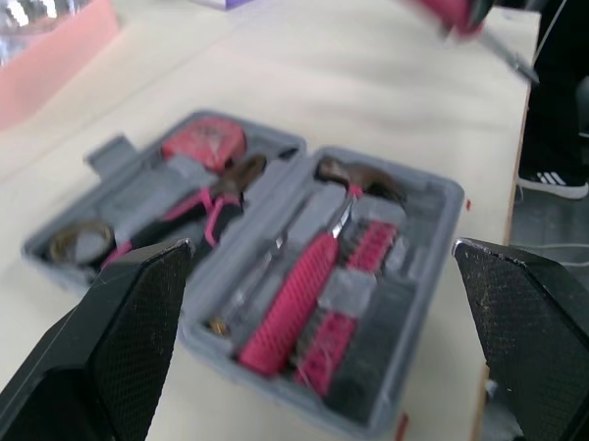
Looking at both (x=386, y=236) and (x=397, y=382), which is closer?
(x=397, y=382)

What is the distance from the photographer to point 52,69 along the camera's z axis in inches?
16.08

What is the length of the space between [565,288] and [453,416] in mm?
157

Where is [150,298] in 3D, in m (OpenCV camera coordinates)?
(-0.028, 0.015, 0.074)

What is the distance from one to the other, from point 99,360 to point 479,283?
0.264ft

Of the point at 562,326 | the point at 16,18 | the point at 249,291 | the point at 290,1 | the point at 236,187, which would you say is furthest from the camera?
the point at 290,1

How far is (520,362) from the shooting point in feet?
0.239

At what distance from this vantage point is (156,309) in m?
0.077

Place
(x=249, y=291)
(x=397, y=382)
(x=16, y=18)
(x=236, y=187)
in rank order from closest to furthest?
(x=397, y=382) → (x=249, y=291) → (x=236, y=187) → (x=16, y=18)

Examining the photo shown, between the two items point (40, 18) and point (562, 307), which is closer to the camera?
point (562, 307)

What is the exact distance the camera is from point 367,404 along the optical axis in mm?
191

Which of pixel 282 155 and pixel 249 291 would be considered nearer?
pixel 249 291

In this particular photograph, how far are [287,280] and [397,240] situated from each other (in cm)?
8.0

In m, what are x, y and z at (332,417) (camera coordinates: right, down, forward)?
(0.017, 0.090, 0.175)

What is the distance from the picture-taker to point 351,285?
0.229 m

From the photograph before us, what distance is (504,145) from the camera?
361 mm

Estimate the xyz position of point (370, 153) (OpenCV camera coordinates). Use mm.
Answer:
(67, -60, 343)

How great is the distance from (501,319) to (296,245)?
18.2 centimetres

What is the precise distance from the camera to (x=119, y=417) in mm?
63

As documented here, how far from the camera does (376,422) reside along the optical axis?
176mm

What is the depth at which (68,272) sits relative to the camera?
23.5 centimetres

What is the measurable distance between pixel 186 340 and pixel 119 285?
14.6 centimetres

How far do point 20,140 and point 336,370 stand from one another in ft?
1.167
